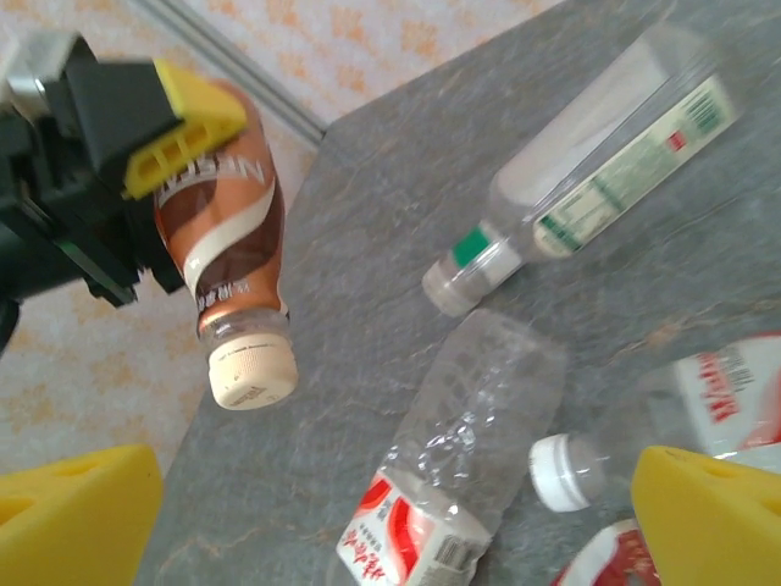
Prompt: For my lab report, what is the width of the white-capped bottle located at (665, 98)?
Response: About 0.069 m

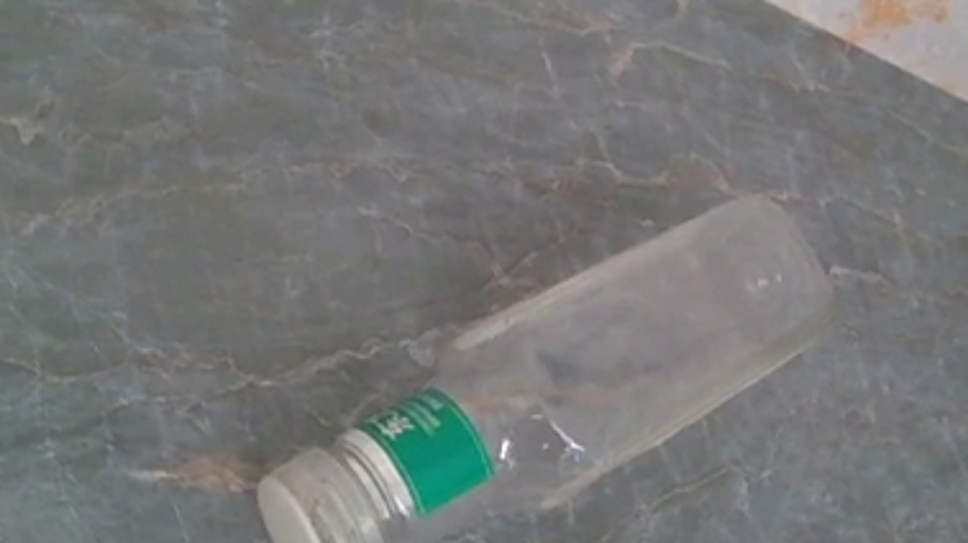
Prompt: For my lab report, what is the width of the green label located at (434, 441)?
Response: About 0.024 m

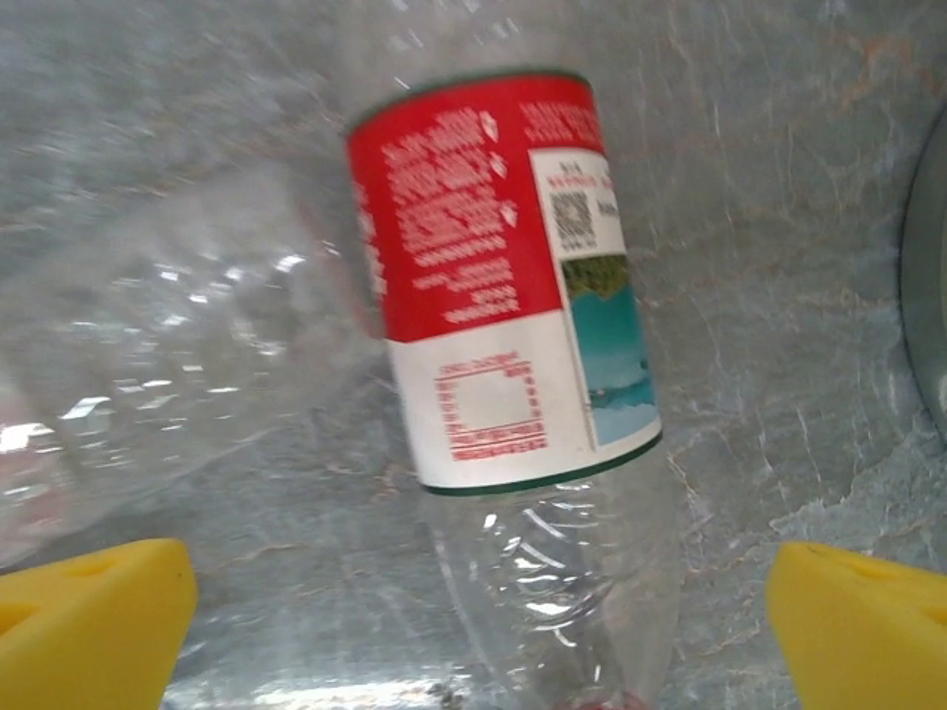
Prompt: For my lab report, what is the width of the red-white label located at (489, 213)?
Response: About 0.059 m

